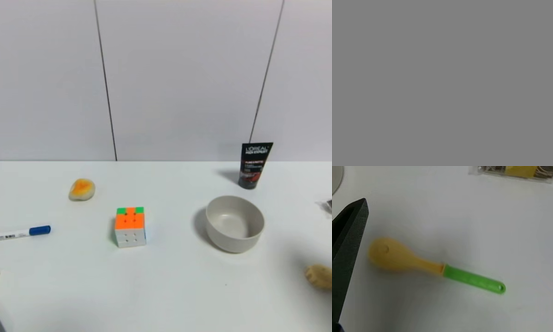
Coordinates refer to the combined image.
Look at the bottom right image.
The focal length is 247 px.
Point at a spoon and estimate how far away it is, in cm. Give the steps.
Location: (430, 266)
Opposite edges: (368, 249), (502, 282)
Apparent span = √((502 - 368)² + (282 - 249)²) = 138 px
Actual span ≈ 16.6 cm
Depth = focal length × actual span / apparent span = 247 × 16.6 / 138 = 29.7 cm
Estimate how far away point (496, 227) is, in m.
0.334
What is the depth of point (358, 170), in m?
0.364
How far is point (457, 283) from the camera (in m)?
0.299
